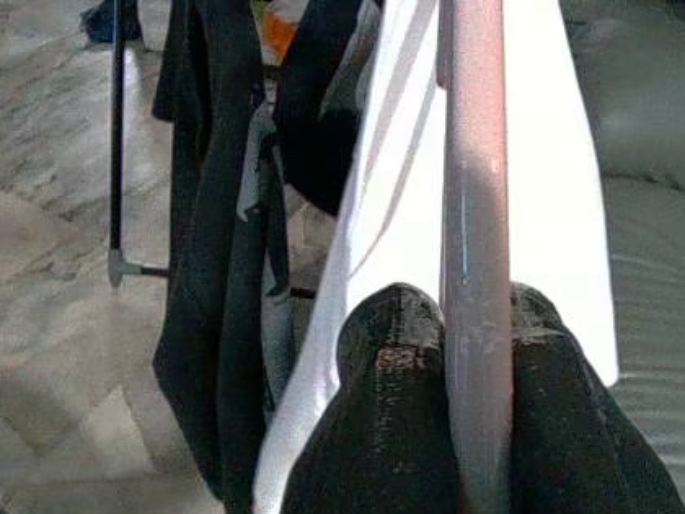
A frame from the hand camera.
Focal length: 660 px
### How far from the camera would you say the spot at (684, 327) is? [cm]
About 61.8cm

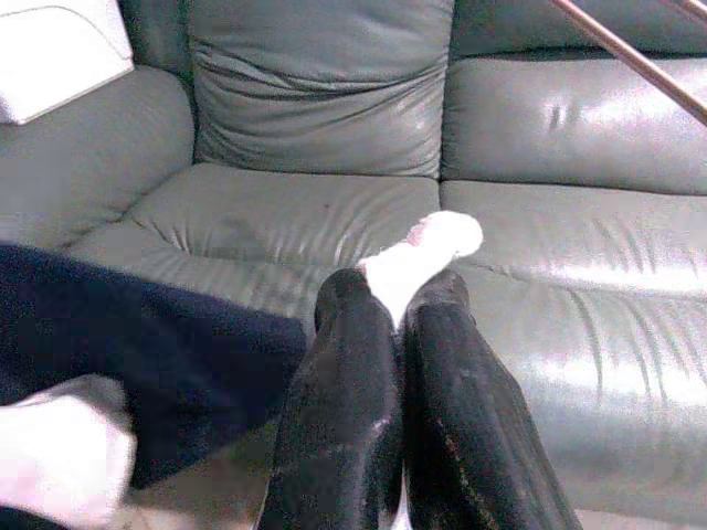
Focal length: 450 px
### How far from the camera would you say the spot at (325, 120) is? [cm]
About 82.2cm

